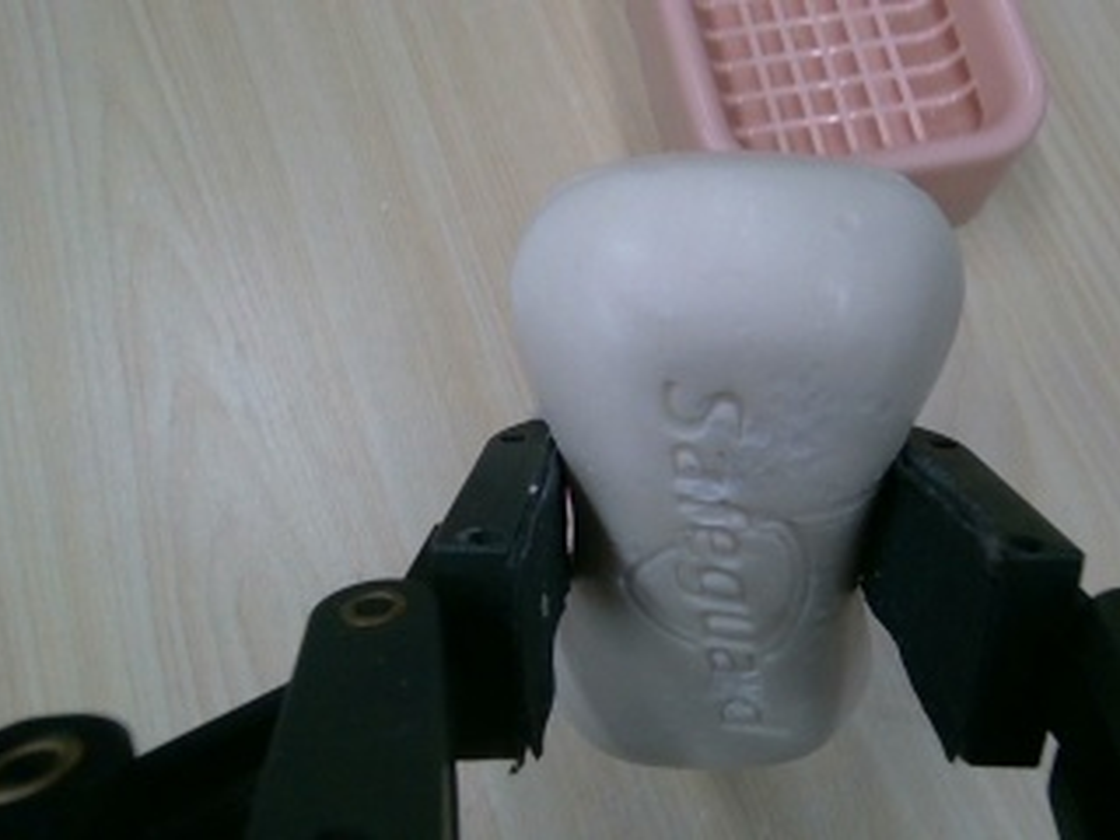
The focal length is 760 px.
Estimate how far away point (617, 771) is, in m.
0.168
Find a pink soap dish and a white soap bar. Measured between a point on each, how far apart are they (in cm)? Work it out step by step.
Pink soap dish: pixel (883, 82), depth ≈ 19.6 cm
White soap bar: pixel (740, 285), depth ≈ 7.3 cm
Gap in the image plane ≈ 9.1 cm
Depth gap = 19.6 - 7.3 = 12.3 cm
Distance = √(gap in the image plane² + depth gap²) = √(9.1² + 12.3²) = 15.3 cm
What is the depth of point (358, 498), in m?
0.179
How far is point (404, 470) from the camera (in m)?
0.181
